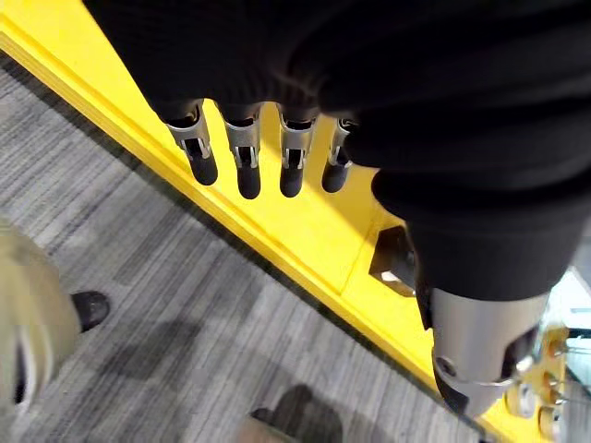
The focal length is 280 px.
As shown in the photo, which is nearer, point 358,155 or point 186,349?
point 358,155

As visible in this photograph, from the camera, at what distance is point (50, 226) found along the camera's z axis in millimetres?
479

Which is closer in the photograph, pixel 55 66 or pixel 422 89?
pixel 422 89

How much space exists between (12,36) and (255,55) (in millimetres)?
467

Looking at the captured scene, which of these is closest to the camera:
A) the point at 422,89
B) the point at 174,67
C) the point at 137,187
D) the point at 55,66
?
the point at 422,89

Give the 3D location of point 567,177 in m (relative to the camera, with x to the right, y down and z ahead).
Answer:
(0.044, -0.009, 0.046)

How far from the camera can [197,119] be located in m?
0.119

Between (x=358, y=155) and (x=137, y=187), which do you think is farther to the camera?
(x=137, y=187)

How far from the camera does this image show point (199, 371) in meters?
0.545

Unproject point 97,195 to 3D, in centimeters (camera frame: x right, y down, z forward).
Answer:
(-37.9, -6.6, 52.1)

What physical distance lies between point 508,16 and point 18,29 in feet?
1.669

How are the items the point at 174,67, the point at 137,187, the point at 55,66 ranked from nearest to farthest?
the point at 174,67 < the point at 55,66 < the point at 137,187

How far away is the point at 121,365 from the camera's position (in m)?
0.489

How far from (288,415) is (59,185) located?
63.8 centimetres

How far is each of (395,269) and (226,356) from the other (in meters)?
0.380

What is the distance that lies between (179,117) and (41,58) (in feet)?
1.253

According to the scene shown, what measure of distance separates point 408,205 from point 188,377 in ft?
1.975

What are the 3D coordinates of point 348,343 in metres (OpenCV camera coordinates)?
(0.122, 0.299, 0.739)

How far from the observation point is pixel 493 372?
7.2cm

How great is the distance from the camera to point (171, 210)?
57.9cm

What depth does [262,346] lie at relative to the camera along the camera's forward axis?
0.617 metres

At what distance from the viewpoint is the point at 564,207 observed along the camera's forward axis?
4.6 centimetres

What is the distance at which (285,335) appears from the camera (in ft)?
2.135
